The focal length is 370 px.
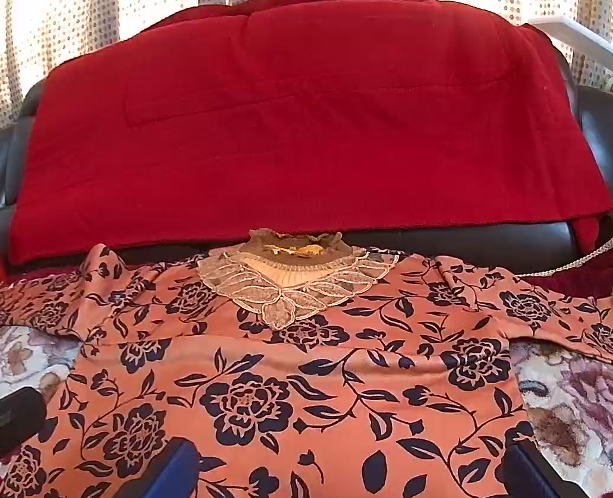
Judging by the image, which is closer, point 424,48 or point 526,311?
point 526,311

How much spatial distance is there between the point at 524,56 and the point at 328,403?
2.167 ft

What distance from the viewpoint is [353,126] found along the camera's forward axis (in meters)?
0.58

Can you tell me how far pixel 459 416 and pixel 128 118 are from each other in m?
0.75

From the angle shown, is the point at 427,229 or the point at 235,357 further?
the point at 427,229

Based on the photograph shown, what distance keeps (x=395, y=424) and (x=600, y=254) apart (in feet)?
1.62

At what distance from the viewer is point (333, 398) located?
0.28m

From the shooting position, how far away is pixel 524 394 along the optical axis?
0.904 feet

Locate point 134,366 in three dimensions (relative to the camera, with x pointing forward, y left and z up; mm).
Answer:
(324, 175, -108)

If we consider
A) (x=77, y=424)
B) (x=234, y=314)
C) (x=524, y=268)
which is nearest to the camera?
(x=77, y=424)

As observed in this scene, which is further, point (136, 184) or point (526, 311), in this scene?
point (136, 184)

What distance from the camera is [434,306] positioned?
0.40m

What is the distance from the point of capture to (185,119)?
636 mm

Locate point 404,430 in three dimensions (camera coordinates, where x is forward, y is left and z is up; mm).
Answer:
(243, -73, -135)

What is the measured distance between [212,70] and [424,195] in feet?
1.51

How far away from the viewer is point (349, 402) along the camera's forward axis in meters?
0.27

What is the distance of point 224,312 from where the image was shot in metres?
0.38

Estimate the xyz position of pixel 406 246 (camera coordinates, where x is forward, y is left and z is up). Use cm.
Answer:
(53.8, -15.0, 0.6)

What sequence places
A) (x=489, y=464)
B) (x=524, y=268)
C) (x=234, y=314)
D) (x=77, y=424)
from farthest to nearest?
1. (x=524, y=268)
2. (x=234, y=314)
3. (x=77, y=424)
4. (x=489, y=464)

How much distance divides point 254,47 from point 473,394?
0.68 meters

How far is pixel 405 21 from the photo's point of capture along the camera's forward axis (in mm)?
585

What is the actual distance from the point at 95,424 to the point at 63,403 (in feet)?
0.20

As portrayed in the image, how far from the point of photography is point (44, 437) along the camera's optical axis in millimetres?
258
